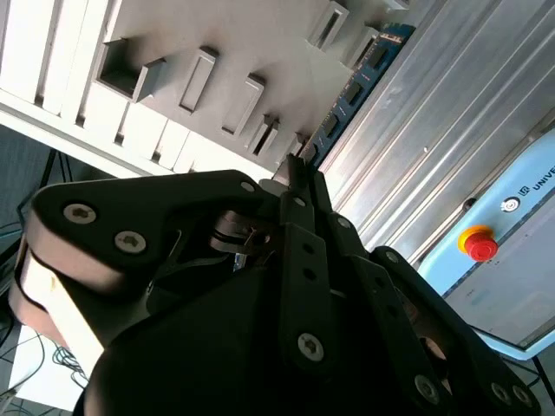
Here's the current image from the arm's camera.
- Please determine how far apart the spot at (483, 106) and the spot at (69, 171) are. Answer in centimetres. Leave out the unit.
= 129.1
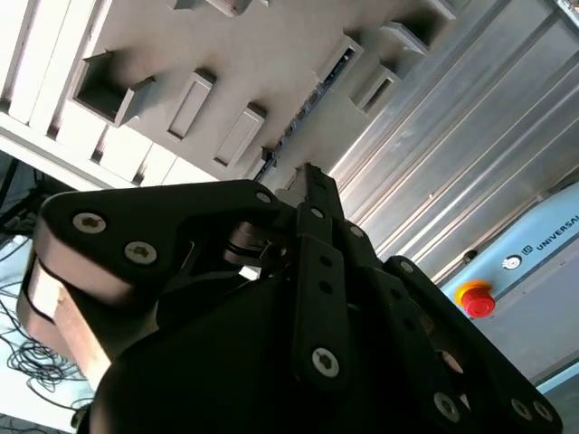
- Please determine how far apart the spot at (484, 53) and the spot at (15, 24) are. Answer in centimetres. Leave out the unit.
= 35.7
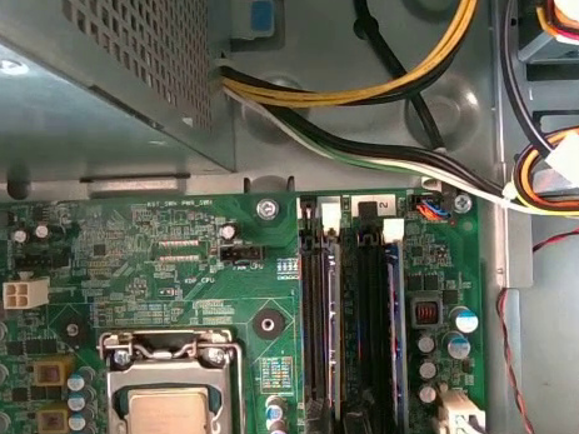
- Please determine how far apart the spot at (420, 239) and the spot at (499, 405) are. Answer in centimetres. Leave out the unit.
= 7.2
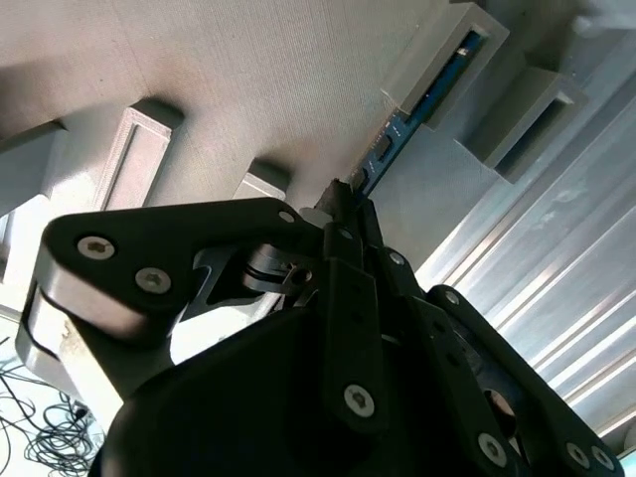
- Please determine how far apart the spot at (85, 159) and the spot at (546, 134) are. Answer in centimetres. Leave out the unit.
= 17.2
